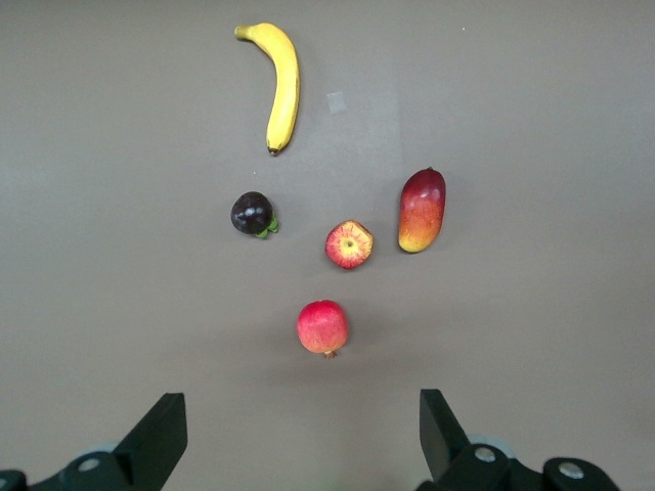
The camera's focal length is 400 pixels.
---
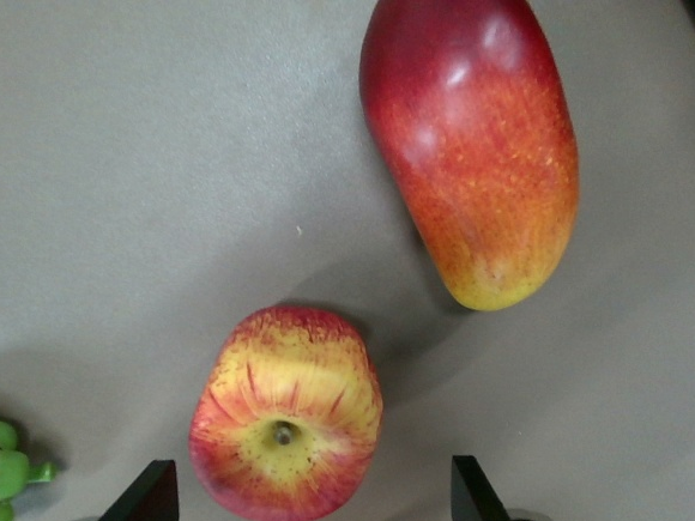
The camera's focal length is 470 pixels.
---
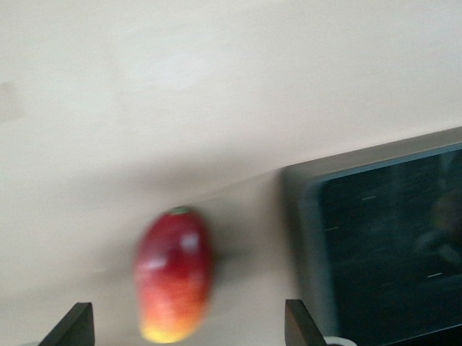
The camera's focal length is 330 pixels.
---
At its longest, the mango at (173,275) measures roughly 11.6 cm.
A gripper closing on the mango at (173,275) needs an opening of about 6.5 cm.
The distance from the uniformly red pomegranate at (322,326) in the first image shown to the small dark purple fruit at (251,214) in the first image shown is 19.0 cm.
